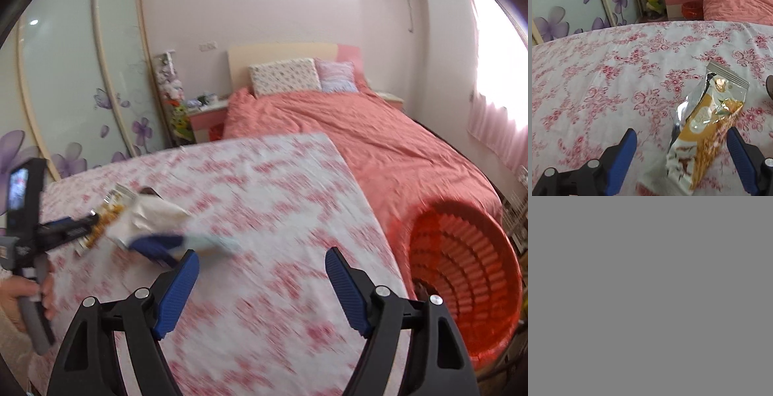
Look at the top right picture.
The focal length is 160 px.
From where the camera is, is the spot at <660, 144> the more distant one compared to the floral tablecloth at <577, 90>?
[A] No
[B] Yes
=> [A]
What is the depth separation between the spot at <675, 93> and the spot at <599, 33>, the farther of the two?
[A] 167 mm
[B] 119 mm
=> [A]
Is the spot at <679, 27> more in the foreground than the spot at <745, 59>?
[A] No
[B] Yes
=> [A]
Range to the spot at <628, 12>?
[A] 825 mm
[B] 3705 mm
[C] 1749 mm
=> [C]
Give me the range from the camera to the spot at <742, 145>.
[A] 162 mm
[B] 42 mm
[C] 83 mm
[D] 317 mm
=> [C]
